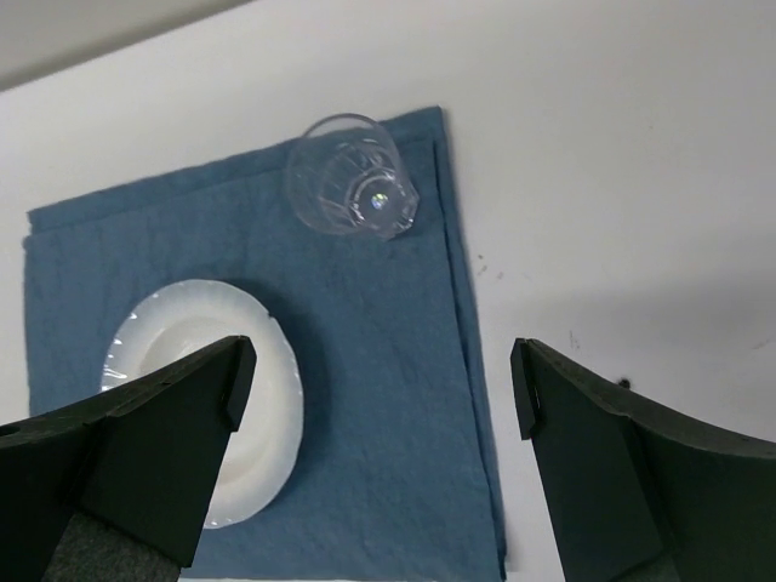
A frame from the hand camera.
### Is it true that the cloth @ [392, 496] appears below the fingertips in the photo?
yes

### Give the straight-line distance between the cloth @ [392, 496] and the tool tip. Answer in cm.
around 27.6 centimeters

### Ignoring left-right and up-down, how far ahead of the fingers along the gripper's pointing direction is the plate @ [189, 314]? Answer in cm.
around 16.8 centimeters

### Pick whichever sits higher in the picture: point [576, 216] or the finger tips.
point [576, 216]

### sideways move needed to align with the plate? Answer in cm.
left 18.0 centimeters

